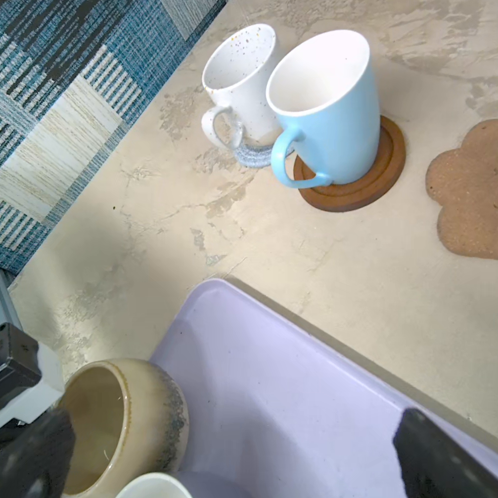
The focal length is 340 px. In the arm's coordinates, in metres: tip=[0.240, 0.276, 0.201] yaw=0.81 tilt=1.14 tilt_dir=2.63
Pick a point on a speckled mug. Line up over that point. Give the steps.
Speckled mug: pixel (142, 390)
Spot straight below the gripper: (360, 464)
Offset right in the picture ≈ -0.135 m
Offset up in the picture ≈ 0.046 m
Picture right, in the arm's axes = (cos(yaw), sin(yaw)) = (cos(0.81), sin(0.81)) = (0.689, 0.724)
Picture up, in the arm's axes = (-sin(yaw), cos(yaw)) = (-0.724, 0.689)
Move = offset right × picture right + offset up × picture up = -0.135 × (0.689, 0.724) + 0.046 × (-0.724, 0.689) = (-0.126, -0.066) m
New position = tip + move = (0.240, 0.276) + (-0.126, -0.066) = (0.114, 0.210) m
Distance to move = √((-0.126)² + (-0.066)²) = 0.142 m
Lined up already (within 0.02 m)? 0.142 ≥ 0.02, so no
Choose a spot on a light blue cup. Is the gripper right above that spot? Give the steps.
Light blue cup: pixel (320, 88)
Spot straight below the gripper: (360, 464)
Offset right in the picture ≈ 0.040 m, ignoring height (the point only appears left of the landing spot because of the viewpoint)
Offset up in the picture ≈ 0.273 m
Picture right, in the arm's axes = (cos(yaw), sin(yaw)) = (cos(0.81), sin(0.81)) = (0.689, 0.724)
Picture up, in the arm's axes = (-sin(yaw), cos(yaw)) = (-0.724, 0.689)
Move = offset right × picture right + offset up × picture up = 0.040 × (0.689, 0.724) + 0.273 × (-0.724, 0.689) = (-0.170, 0.217) m
New position = tip + move = (0.240, 0.276) + (-0.170, 0.217) = (0.070, 0.493) m
Distance to move = √((-0.170)² + 0.217²) = 0.276 m
Lined up (within 0.02 m)? 0.276 ≥ 0.02, so no
